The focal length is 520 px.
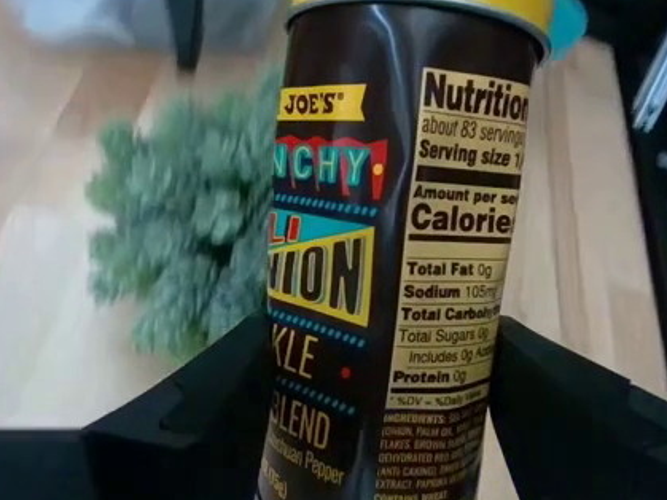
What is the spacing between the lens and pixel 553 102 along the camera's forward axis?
494 millimetres

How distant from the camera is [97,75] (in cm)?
35.9

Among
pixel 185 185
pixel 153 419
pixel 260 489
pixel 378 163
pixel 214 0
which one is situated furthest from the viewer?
pixel 214 0

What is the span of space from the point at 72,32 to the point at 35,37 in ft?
0.094

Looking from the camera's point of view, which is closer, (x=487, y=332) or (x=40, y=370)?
(x=487, y=332)

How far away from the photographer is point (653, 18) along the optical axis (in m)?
0.530

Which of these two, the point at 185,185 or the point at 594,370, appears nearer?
the point at 594,370

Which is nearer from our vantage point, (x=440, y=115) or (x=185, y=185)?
(x=440, y=115)

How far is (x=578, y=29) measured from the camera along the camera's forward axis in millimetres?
416

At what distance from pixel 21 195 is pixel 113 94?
3.82 inches

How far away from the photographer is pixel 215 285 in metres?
0.200

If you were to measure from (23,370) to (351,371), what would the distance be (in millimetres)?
249

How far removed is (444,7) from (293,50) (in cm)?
2.8

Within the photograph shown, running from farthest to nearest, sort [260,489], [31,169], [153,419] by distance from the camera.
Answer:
[31,169] → [260,489] → [153,419]

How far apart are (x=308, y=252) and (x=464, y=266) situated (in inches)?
1.05

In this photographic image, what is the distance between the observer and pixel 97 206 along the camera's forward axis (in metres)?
0.222

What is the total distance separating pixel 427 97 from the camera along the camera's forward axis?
0.081 m

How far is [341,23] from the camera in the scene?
0.274 ft

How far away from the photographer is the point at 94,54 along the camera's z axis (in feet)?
1.199

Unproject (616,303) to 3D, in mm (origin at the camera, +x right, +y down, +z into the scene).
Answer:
(221, 42, 407)

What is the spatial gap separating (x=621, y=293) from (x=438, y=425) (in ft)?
1.262

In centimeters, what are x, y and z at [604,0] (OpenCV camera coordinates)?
(29.5, -27.2, 56.8)

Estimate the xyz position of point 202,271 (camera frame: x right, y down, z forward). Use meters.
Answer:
(-0.051, 0.008, 0.199)
